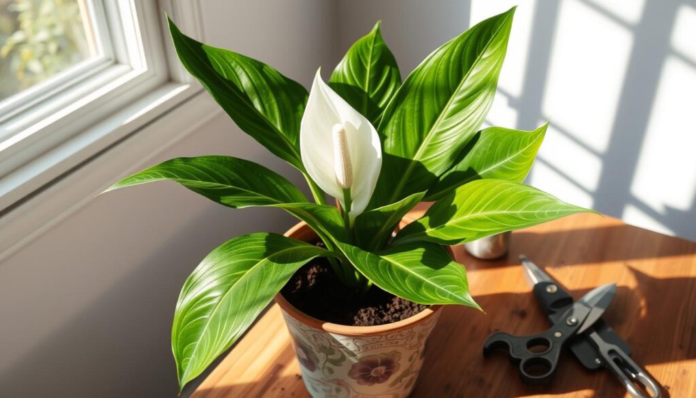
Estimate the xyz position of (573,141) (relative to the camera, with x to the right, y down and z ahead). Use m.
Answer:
(0.45, -0.12, 1.29)

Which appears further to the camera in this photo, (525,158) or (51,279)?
(51,279)

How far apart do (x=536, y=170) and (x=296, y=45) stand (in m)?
0.57

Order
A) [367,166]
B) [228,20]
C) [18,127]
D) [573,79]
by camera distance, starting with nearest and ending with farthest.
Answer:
[367,166], [18,127], [228,20], [573,79]

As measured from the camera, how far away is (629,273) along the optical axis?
0.92 m

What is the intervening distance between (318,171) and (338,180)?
21 mm

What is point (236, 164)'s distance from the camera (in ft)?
2.10

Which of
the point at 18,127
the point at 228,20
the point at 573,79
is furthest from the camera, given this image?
the point at 573,79

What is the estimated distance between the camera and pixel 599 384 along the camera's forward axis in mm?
771

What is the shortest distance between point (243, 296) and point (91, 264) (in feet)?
1.33

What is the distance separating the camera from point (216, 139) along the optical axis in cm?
107

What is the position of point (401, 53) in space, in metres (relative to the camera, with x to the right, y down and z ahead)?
(0.11, -0.30, 1.34)

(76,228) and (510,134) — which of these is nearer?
(510,134)

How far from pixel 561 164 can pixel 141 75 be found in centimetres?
85

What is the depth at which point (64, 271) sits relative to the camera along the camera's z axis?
2.75ft

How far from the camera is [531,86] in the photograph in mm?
1268

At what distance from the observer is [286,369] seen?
2.67ft

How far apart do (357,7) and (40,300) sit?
84 centimetres

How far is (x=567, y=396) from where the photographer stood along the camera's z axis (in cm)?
76

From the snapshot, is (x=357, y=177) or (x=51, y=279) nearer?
(x=357, y=177)

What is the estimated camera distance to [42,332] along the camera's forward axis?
2.72 ft

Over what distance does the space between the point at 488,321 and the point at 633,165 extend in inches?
23.1

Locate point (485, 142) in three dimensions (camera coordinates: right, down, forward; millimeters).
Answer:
(142, -58, 667)
